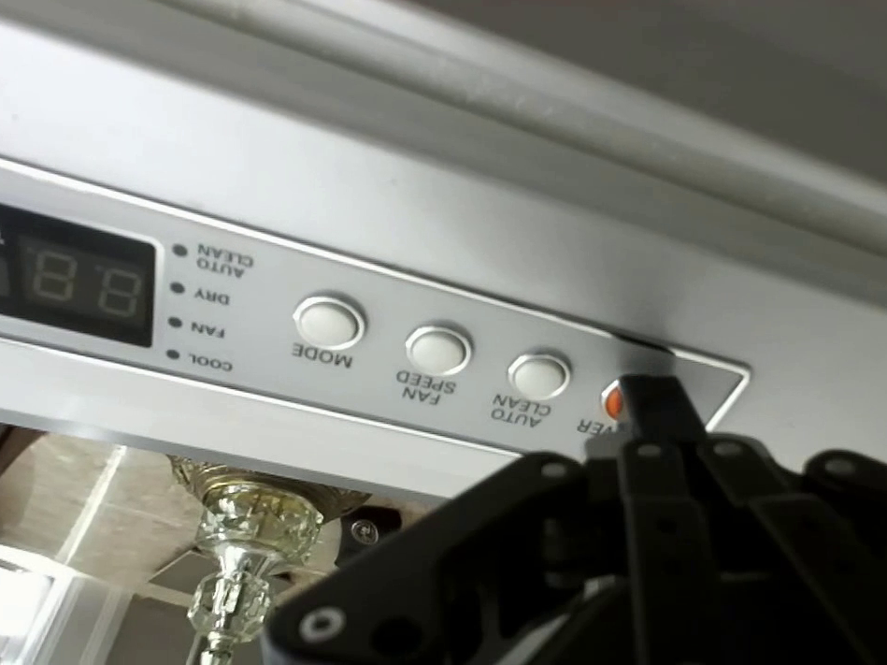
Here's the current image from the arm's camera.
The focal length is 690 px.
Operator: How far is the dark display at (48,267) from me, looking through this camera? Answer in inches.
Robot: 5.7 in
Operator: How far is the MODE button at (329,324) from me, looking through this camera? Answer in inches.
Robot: 6.1 in
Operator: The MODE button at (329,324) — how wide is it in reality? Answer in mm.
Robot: 16 mm
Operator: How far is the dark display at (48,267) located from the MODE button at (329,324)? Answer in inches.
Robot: 2.3 in
